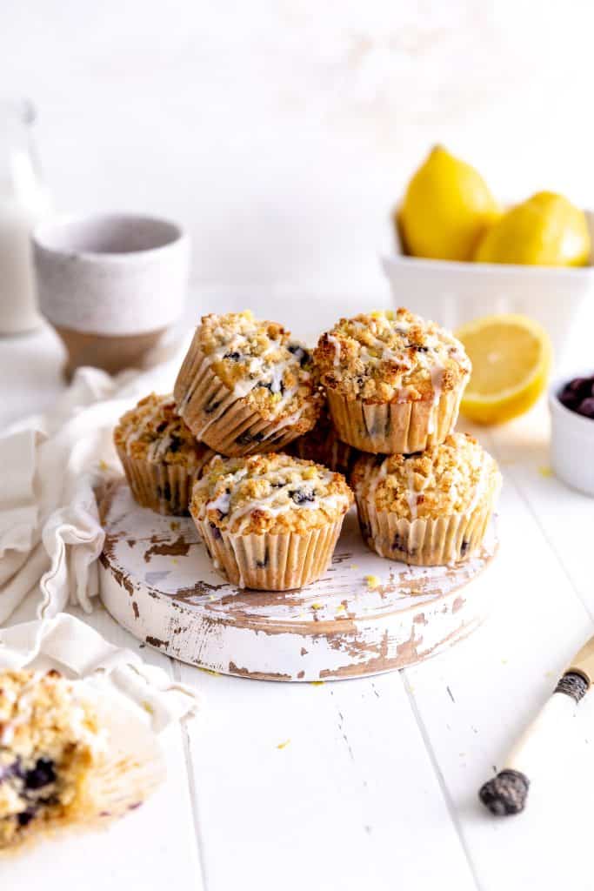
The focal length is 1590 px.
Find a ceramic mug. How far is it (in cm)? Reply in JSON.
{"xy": [110, 285], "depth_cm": 89.9}
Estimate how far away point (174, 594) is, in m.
0.697
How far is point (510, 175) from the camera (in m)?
1.138
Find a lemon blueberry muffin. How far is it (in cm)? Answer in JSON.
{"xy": [270, 518], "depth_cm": 68.1}
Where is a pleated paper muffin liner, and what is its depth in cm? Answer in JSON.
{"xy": [270, 556], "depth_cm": 68.8}
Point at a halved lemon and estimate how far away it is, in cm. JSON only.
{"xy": [504, 366], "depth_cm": 90.6}
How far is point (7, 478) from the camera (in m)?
0.787
